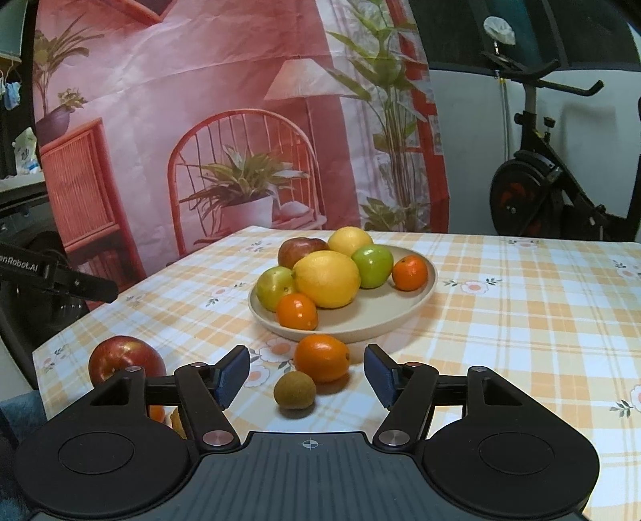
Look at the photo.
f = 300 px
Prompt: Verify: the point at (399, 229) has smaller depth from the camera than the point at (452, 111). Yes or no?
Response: yes

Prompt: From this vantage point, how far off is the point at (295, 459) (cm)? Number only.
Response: 5.0

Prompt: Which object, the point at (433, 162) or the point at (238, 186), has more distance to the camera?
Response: point at (433, 162)

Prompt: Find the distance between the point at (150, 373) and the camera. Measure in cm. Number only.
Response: 20.6

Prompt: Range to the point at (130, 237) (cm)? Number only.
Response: 67.7

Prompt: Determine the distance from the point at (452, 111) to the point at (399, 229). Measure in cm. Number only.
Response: 84.4

